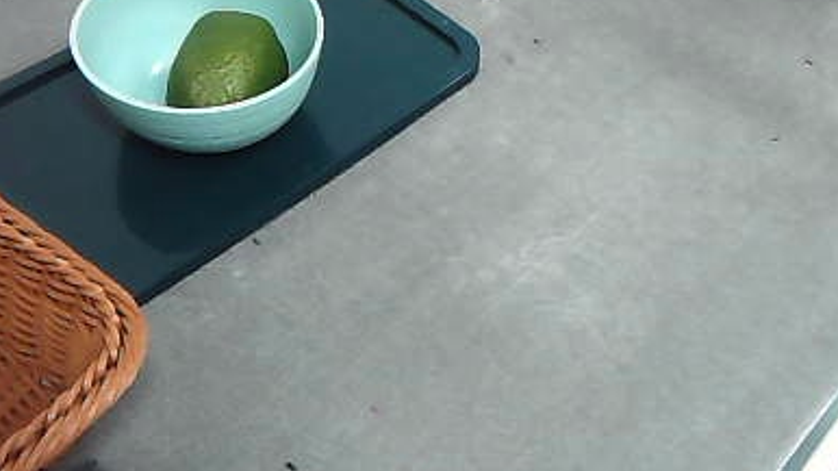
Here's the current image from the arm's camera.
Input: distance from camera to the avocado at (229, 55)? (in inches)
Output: about 20.0in
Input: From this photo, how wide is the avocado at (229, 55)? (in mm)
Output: about 56mm
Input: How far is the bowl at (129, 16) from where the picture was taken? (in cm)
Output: about 51.7cm
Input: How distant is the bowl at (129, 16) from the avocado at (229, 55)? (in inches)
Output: about 2.3in
